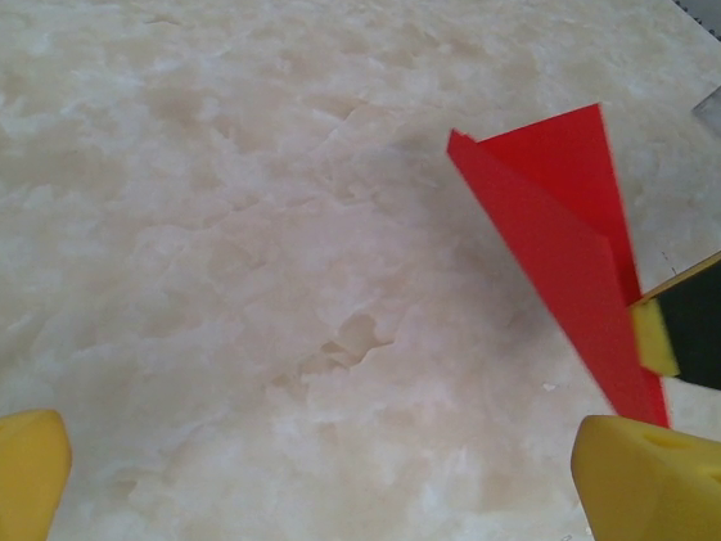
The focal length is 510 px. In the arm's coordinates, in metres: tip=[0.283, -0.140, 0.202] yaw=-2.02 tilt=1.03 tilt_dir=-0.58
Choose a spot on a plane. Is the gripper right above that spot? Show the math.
Plane: pixel (557, 219)
Spot straight below the gripper: (240, 521)
Gap right in the image: about 0.126 m
Gap up in the image: about 0.118 m
Image right, in the arm's axes = (cos(yaw), sin(yaw)) = (cos(-2.02), sin(-2.02)) = (-0.434, -0.901)
Image up, in the arm's axes = (-sin(yaw), cos(yaw)) = (0.901, -0.434)
Move = gap right * image right + gap up * image up = 0.126 * (-0.434, -0.901) + 0.118 * (0.901, -0.434) = (0.052, -0.165) m
Target = tip + move = (0.283, -0.140) + (0.052, -0.165) = (0.335, -0.305) m
Distance to move = sqrt(0.052^2 + (-0.165)^2) = 0.173 m
Lined up (within 0.02 m)? 0.173 >= 0.02, so no
